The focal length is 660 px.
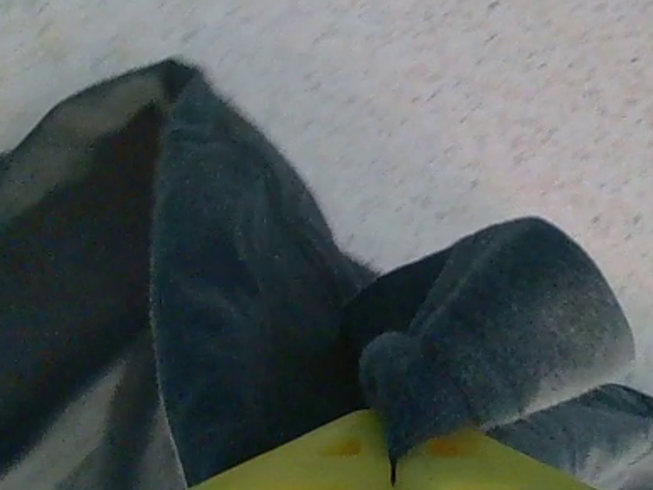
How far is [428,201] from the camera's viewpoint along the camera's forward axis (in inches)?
12.19

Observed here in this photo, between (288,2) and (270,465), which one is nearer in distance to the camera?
(270,465)

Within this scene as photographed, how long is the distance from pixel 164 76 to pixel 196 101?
0.065ft

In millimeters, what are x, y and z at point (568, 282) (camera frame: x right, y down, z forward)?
(35, 5, 93)

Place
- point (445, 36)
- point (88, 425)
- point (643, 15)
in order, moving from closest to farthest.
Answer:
point (88, 425) → point (445, 36) → point (643, 15)

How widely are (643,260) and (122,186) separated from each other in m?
0.263

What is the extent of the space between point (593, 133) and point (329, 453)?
1.009 ft

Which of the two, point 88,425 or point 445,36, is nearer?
point 88,425

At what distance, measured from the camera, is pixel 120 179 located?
263mm

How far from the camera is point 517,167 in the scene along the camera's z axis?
12.75 inches

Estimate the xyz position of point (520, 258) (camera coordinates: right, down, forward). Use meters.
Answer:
(0.029, 0.002, 0.095)

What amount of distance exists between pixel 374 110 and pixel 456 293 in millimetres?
224

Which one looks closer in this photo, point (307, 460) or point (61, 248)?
point (307, 460)

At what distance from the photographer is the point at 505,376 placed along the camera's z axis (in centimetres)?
8.6

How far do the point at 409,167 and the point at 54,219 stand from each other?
0.154 metres

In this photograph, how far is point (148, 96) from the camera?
10.64 inches

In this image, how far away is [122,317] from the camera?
0.839ft

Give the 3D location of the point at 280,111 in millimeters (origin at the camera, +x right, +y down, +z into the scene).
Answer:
(-20, -60, 295)

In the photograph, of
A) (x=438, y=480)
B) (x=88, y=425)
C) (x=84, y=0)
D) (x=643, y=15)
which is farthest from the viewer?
(x=643, y=15)

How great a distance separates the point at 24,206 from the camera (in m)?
0.254

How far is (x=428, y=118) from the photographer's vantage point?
1.030 feet

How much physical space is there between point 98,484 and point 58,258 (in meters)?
0.084

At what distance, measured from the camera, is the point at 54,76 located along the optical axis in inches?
10.72
